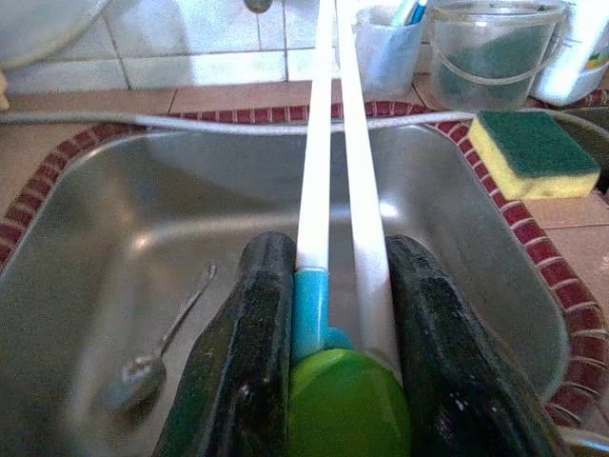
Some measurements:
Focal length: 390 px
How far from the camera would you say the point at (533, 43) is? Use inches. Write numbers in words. Fourteen inches.
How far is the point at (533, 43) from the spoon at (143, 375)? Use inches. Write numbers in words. Nineteen inches.
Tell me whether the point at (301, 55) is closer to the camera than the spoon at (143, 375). No.
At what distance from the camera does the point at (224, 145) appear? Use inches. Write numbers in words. Seventeen inches.
